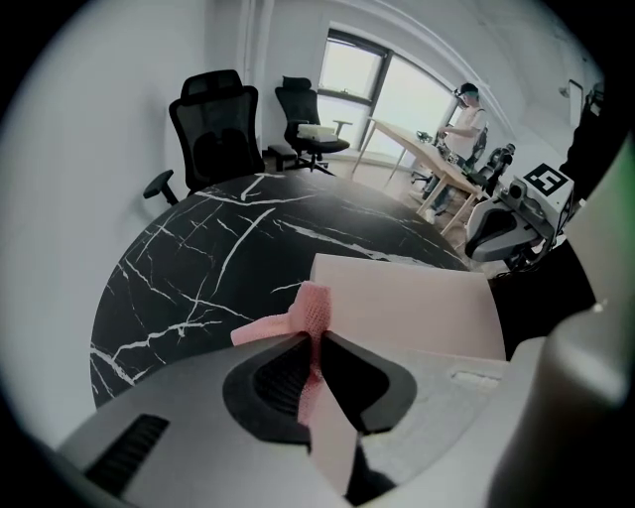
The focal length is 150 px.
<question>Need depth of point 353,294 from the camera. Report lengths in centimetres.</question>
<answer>about 14.3 cm</answer>
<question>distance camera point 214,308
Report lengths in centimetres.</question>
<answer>about 16.5 cm</answer>
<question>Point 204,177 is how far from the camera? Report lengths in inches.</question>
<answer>about 28.7 in</answer>
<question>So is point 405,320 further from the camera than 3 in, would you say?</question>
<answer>yes</answer>
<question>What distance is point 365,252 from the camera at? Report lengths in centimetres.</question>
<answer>about 25.1 cm</answer>
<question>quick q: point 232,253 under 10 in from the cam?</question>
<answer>yes</answer>
